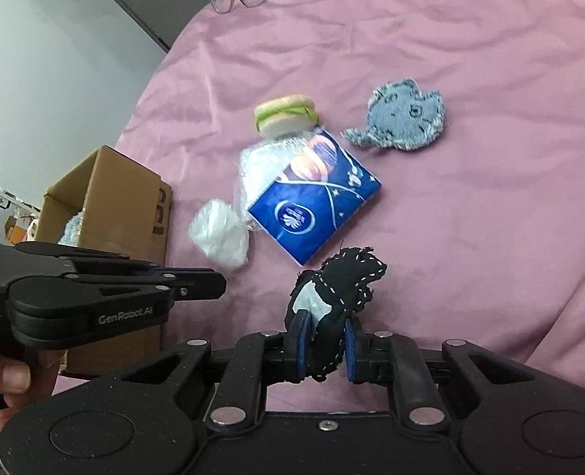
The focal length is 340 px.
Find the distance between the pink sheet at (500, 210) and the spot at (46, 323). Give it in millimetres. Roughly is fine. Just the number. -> 231
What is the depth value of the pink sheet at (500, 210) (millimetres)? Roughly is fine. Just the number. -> 167
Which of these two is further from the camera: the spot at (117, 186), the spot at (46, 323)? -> spot at (117, 186)
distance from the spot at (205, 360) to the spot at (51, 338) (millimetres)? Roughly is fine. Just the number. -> 77
